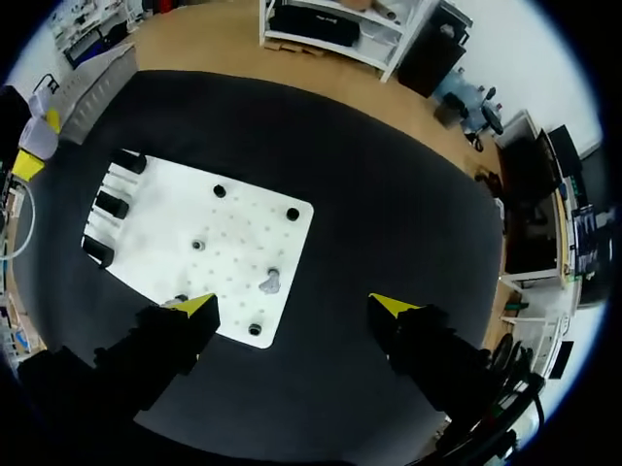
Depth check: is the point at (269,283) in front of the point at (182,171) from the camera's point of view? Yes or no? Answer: Yes
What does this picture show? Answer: A wide-angle view from above of a white board with small pegs and black fittings on a dark table, with two black gripper fingers in front and a cluttered room behind.
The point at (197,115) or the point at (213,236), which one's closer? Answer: point at (213,236)
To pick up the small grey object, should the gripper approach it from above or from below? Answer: Above
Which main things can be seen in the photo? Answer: White board, small pegs, black fittings, dark table, gripper fingers, shelf
